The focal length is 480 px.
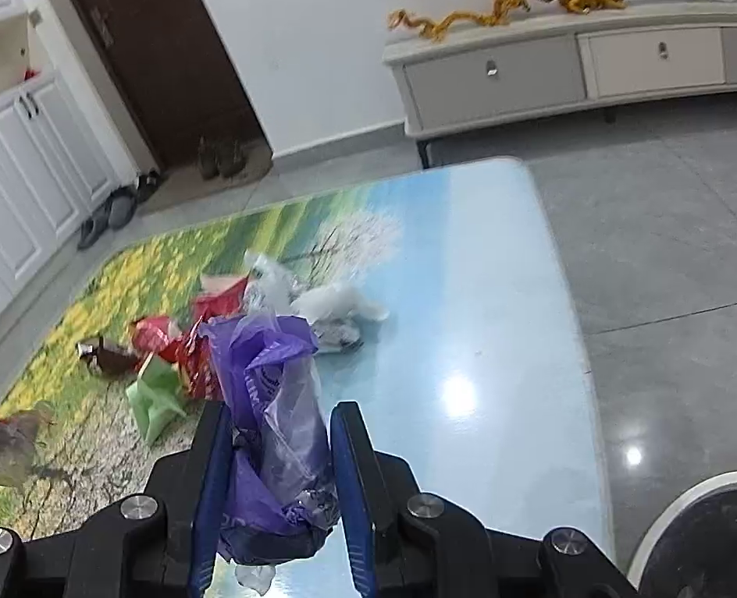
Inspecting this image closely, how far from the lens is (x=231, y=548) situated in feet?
0.328

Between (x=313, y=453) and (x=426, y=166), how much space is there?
1.607m

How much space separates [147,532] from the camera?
0.066 m

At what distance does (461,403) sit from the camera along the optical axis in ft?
0.935

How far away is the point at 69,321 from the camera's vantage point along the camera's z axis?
0.529 m

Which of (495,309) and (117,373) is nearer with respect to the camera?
(495,309)

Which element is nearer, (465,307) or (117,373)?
(465,307)

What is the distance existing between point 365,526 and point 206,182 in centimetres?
240.7

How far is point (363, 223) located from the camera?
486 mm

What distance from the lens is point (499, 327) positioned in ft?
1.060

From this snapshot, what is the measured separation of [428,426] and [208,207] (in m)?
1.934

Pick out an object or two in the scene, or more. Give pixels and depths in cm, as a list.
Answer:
- counter [514, 376]: 28.8 cm

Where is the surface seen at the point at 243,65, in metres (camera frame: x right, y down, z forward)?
(-0.464, -0.938, 1.709)

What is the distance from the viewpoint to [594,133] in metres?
1.503

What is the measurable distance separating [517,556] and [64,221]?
2.562 m

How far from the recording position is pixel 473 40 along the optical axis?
52.29 inches

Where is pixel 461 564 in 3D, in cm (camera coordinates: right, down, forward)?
(1.6, 3.9, 6.4)

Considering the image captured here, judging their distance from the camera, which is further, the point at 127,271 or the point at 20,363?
the point at 20,363
